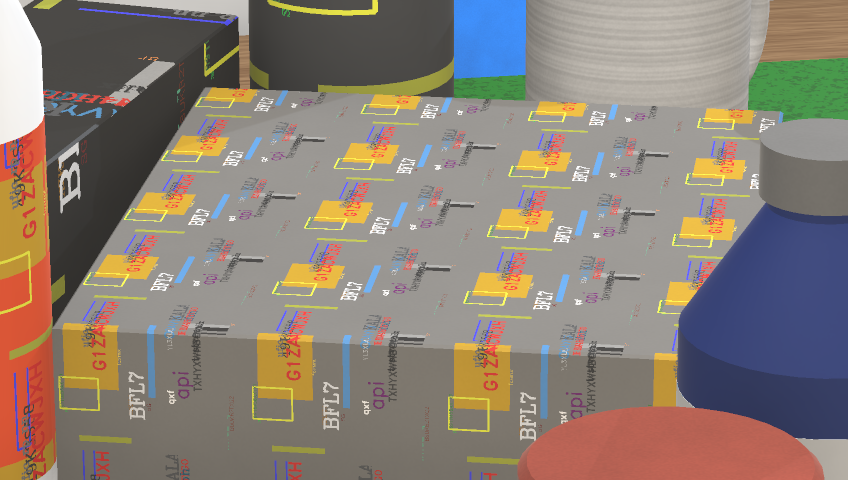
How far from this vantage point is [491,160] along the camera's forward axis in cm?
109.8

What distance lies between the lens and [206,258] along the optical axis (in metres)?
1.020

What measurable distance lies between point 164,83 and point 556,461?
15.16 inches

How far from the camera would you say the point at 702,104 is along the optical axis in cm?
119.8

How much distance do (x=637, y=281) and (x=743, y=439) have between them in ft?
0.707

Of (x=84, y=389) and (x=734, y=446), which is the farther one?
(x=84, y=389)

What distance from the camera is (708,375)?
82.8 centimetres

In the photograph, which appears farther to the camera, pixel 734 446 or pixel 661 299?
pixel 661 299

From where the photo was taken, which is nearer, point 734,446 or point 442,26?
point 734,446

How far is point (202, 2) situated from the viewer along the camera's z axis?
359.8 centimetres

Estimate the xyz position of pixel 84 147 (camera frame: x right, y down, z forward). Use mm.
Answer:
(-100, -27, 1080)

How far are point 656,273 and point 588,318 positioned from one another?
39mm

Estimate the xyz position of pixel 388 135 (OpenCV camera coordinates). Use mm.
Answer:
(-11, -32, 1120)

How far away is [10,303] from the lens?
37.54 inches

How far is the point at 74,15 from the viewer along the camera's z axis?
119.2 centimetres

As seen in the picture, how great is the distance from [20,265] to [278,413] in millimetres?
79

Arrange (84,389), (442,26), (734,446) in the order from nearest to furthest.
(734,446) → (84,389) → (442,26)

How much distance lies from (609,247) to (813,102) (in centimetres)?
31.9

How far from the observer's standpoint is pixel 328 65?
116.8cm

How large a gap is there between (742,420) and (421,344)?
175mm

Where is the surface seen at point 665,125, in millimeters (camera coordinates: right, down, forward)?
(74, -35, 1129)

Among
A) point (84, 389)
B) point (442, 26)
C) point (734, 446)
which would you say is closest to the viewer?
point (734, 446)

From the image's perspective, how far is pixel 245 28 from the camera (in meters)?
3.617
